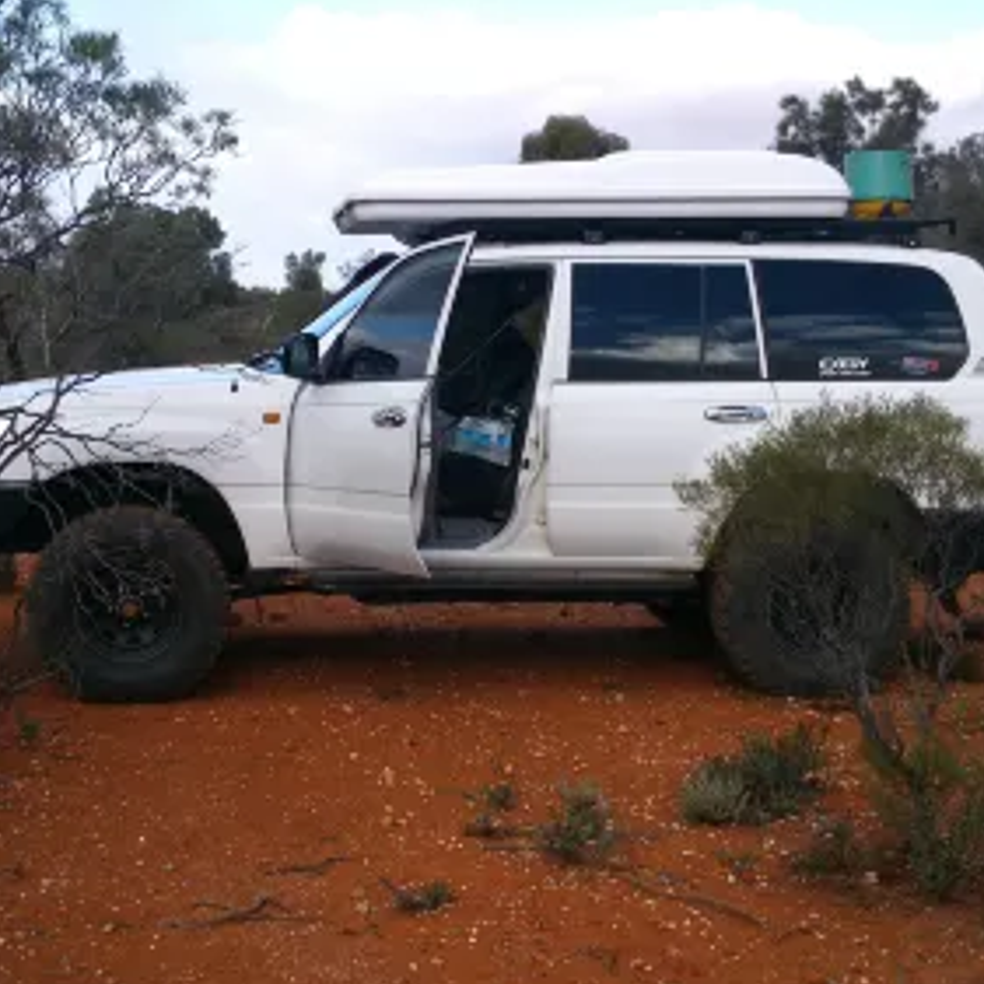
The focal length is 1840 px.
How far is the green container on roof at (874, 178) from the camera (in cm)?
862.5
